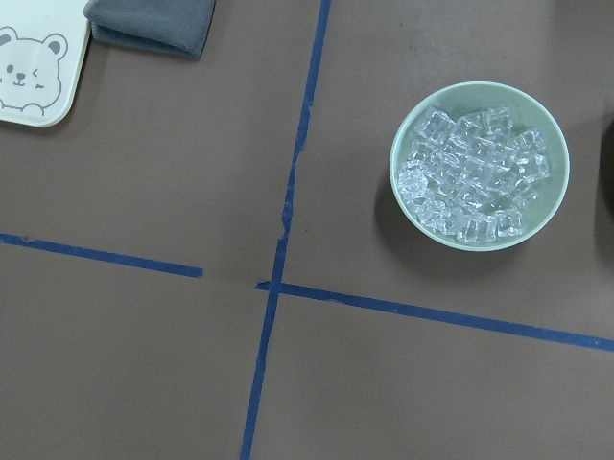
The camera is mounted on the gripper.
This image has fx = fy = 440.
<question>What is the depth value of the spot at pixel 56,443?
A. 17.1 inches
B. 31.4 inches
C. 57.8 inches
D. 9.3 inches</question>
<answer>A</answer>
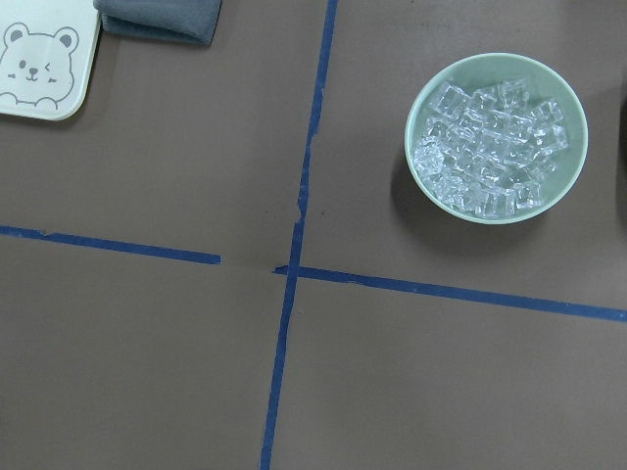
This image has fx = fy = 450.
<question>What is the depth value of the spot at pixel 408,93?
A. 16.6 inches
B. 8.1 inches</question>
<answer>A</answer>
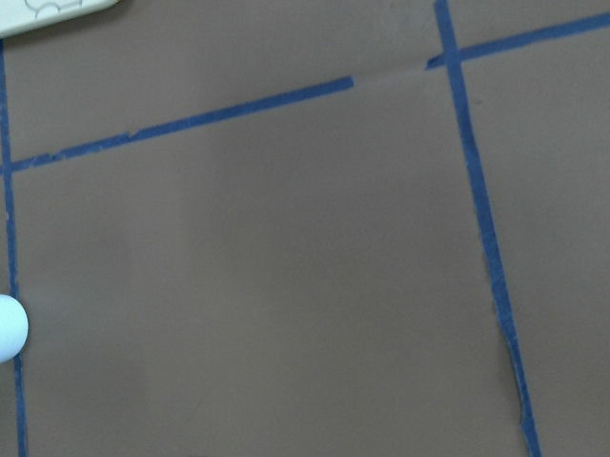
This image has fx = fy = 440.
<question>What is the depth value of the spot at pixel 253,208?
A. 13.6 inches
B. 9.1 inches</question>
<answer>A</answer>
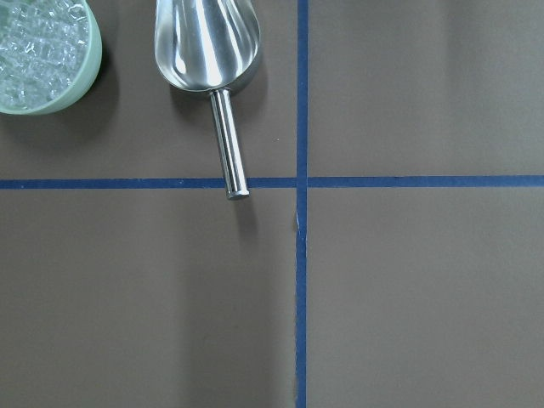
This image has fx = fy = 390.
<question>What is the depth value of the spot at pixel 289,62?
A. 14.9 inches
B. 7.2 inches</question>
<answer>A</answer>
